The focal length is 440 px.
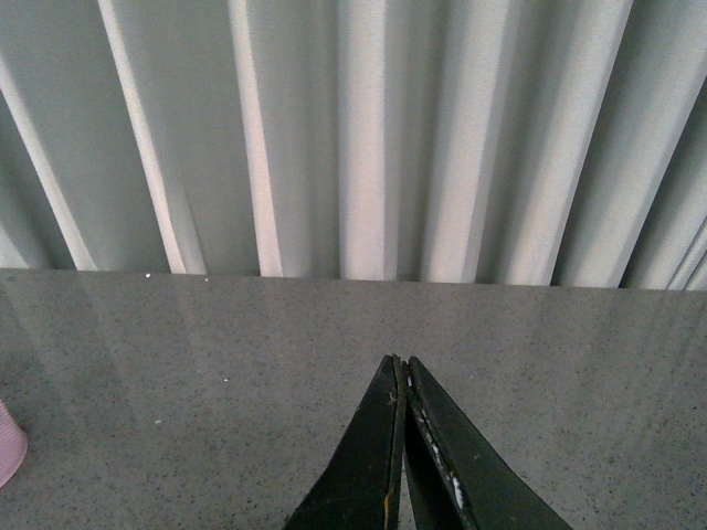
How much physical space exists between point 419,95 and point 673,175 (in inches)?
12.35

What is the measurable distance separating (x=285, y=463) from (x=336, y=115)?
1.216 feet

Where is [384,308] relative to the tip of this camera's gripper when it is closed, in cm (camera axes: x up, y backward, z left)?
(-2.4, -44.0, -3.0)

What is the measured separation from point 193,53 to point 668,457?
23.37 inches

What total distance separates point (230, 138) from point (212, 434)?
340 millimetres

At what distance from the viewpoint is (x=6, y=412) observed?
0.346 meters

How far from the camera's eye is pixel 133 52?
1.429ft

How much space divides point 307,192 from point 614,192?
365 millimetres

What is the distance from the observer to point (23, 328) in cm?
50.1

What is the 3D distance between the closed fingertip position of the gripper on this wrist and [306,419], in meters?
0.315

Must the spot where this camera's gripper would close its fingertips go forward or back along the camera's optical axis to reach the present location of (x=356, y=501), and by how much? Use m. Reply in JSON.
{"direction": "back", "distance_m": 0.041}

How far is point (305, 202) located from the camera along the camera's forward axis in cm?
56.3

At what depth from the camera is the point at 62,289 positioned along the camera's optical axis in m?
0.568

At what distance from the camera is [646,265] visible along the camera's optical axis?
572 mm

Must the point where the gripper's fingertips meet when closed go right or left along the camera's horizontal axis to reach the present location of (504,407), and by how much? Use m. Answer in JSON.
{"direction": "right", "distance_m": 0.131}

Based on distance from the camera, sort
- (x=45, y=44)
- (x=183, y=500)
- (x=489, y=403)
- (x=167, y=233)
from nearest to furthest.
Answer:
(x=183, y=500)
(x=489, y=403)
(x=45, y=44)
(x=167, y=233)

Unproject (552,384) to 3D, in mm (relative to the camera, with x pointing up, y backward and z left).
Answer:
(-112, -429, -195)

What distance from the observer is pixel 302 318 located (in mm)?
521

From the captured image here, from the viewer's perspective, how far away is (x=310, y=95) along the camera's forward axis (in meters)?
0.499

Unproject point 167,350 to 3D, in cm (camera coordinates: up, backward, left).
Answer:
(-8.6, -47.1, 20.1)

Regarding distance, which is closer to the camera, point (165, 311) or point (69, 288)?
point (165, 311)

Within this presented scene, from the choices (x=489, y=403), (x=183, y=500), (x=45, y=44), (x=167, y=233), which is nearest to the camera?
(x=183, y=500)

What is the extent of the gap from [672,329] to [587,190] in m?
0.189

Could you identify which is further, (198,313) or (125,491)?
(198,313)

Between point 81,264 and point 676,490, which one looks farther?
point 81,264

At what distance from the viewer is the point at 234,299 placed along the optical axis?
0.553m

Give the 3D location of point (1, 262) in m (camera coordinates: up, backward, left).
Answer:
(0.011, -0.609, 0.492)
